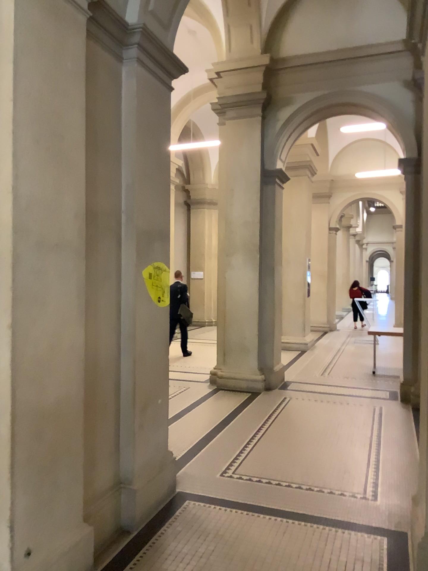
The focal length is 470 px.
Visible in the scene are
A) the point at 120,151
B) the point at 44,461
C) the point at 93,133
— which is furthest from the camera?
the point at 120,151

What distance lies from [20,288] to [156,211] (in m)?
1.47

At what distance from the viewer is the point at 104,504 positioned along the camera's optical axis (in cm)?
292

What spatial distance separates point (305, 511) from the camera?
3.29m

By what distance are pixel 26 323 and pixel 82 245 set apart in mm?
644

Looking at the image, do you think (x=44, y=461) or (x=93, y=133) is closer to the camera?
(x=44, y=461)

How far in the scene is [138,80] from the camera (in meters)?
3.14

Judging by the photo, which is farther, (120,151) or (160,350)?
(160,350)

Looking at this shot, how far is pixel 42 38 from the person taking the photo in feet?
7.28

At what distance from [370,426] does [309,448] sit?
911mm

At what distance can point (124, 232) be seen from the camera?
3.11 meters

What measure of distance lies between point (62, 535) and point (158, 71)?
292cm

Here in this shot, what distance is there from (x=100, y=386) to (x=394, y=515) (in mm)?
2204

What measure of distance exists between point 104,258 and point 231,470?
7.15 ft

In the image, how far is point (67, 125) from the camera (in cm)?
240

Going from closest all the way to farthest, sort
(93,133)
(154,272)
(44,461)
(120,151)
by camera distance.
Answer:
(44,461)
(93,133)
(120,151)
(154,272)

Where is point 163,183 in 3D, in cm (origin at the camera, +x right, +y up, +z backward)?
(-37, 70, -343)

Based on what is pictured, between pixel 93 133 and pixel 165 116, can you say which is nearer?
pixel 93 133

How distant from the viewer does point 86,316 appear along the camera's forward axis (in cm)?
270

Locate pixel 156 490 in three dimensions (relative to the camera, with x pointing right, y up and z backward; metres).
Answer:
(-0.40, -1.49, -3.33)

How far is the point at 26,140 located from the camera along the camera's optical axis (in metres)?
2.12

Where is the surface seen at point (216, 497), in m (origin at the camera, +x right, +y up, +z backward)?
(0.02, -1.61, -3.48)

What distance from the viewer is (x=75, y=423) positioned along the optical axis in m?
2.52
